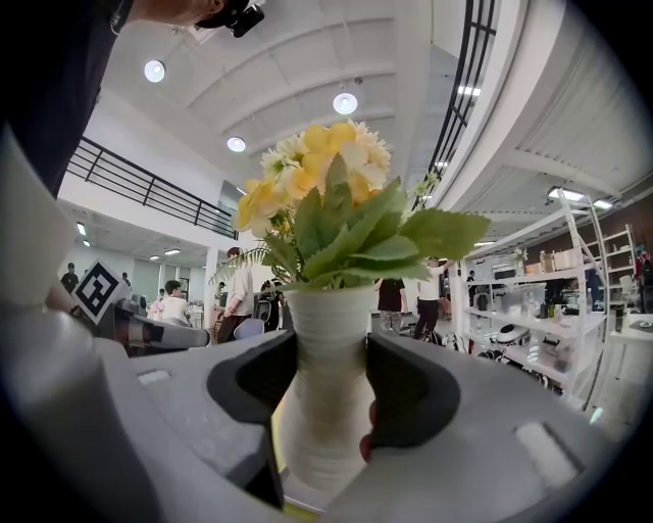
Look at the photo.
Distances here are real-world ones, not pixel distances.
1. What's the distance between point <199, 181> and point <468, 283>?
The distance is about 300.7 inches.
2. Please compute the straight-line distance between the potted flower near <330, 305> and point <433, 160>.
Somewhere around 178.2 inches.
3. Estimate how far from the lens the potted flower near <330, 305> is.
The camera is 3.5 inches from the potted flower near <330, 305>.
4. what depth is point <347, 354> at
Looks like 3.7 inches.
